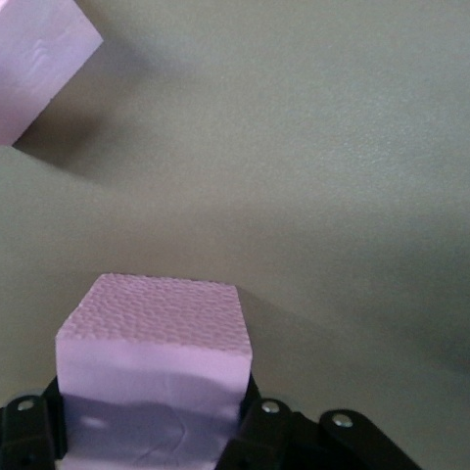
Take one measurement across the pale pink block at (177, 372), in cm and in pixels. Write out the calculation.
Real span: about 5.8 cm
Edges: (58, 372), (249, 372)
Span in pixels = 249 - 58 = 191 px
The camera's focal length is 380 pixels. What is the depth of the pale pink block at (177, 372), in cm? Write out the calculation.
Distance from the camera = focal length * real span / span in pixels = 380 * 5.8 / 191 = 11.5 cm
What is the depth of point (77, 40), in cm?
13.3
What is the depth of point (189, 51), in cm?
14.9
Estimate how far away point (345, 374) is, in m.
0.18
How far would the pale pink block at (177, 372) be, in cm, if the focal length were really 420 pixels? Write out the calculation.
Distance from the camera = focal length * real span / span in pixels = 420 * 5.8 / 191 = 12.8 cm
